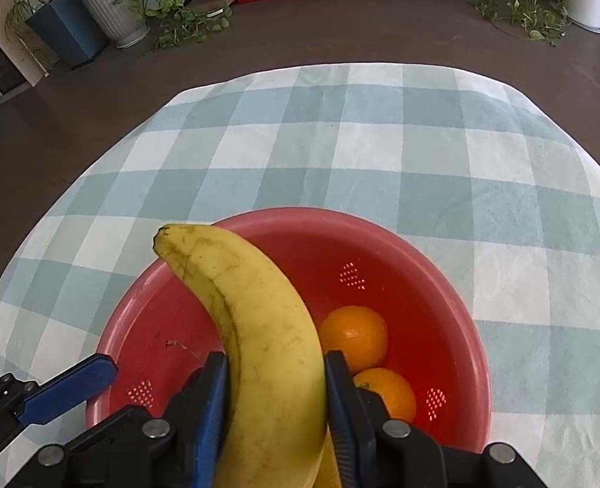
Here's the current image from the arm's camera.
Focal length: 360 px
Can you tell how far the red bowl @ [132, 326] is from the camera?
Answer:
0.176 m
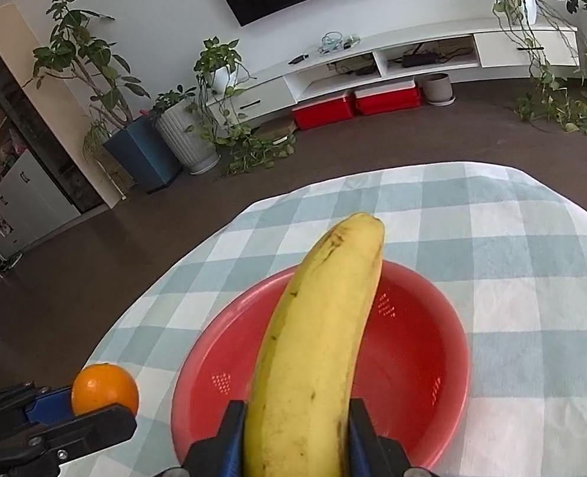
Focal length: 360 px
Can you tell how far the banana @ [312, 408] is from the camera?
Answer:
0.090 m
